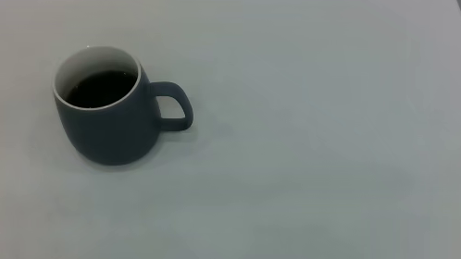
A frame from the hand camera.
Q1. Could you estimate how far the handle located at <159, 89> is from the camera, in cm? No need to be exact. Format: JSON
A1. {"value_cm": 57}

Q2. Does the width of the cup located at <114, 134> exceed 4 centimeters? Format: JSON
A2. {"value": true}

Q3. Tell me the distance between the camera and the coffee located at <101, 89>. Report lengths in cm. No need to be exact. Format: JSON
A3. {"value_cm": 58}

Q4. Could you tell me how far apart the coffee located at <101, 89> and the cup located at <114, 134> really are, in cm? No need to be exact. Format: JSON
A4. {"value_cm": 7}

